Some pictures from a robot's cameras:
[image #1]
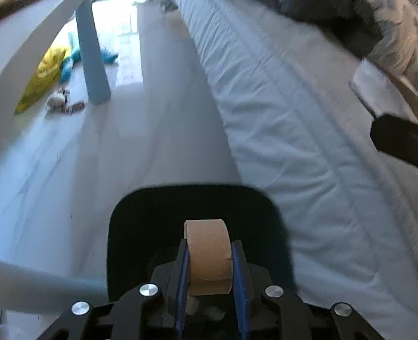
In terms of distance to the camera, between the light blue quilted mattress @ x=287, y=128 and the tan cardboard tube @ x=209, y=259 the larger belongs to the light blue quilted mattress.
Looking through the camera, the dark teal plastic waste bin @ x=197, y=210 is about 33.9 centimeters away.
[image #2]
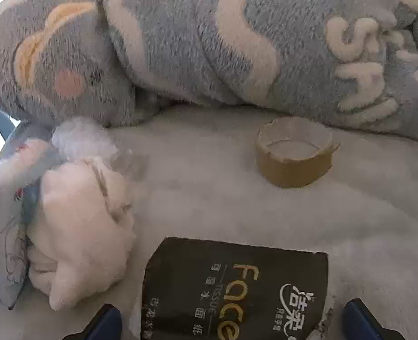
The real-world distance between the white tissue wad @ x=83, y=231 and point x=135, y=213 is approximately 5.6 centimeters.
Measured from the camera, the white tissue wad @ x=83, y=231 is 9.4 centimeters away.
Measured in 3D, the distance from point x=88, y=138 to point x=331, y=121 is 16.5 centimeters.
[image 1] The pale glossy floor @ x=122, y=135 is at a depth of 66.0 centimeters.
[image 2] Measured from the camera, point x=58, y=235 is 9.1 centimeters away.
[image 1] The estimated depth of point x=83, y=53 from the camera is 56.3 centimeters.
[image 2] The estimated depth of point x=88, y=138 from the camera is 17.0 centimeters.
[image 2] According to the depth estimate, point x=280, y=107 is 18.5 centimeters from the camera.
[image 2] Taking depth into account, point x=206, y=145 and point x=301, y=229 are 8.7 centimeters apart.
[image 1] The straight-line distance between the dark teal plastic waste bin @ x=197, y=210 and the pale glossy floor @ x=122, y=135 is 43.6 centimeters.
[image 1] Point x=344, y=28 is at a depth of 27.7 centimeters.
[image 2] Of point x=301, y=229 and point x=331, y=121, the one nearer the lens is point x=301, y=229.
